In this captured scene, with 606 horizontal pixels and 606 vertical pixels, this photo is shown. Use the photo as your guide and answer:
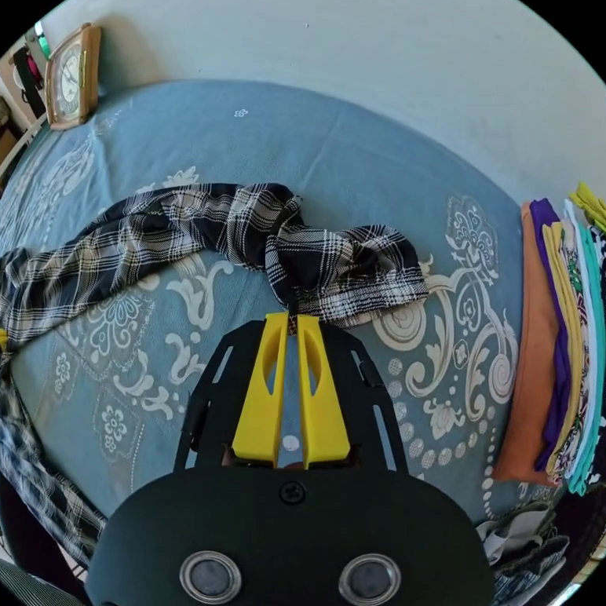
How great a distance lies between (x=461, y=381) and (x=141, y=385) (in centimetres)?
39.8

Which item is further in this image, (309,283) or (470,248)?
(470,248)

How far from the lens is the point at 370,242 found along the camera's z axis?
0.243 meters

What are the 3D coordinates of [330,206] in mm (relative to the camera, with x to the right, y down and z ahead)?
(36, -126, 273)

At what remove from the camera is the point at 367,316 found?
0.239 meters

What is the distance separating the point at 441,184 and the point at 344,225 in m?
0.220

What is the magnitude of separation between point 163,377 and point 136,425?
0.251 feet

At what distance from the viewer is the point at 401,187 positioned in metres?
0.295

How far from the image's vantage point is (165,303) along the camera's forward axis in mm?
229

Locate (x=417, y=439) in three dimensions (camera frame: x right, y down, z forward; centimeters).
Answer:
(14.0, 15.7, 21.0)

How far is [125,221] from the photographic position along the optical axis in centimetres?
22.8

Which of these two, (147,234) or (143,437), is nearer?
(143,437)

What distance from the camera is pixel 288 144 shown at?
0.976 feet

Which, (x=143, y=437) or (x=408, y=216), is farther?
(x=408, y=216)

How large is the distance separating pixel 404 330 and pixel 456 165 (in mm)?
378

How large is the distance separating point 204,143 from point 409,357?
440 millimetres

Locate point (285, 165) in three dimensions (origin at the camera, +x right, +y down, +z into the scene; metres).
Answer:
(-0.023, -0.200, 0.285)

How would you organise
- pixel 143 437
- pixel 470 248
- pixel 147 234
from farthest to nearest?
pixel 470 248
pixel 147 234
pixel 143 437

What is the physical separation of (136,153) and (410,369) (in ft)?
1.863

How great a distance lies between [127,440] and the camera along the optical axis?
180mm

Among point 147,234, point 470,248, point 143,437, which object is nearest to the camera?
point 143,437

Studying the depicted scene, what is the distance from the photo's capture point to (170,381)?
207 mm

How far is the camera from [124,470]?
6.56 inches
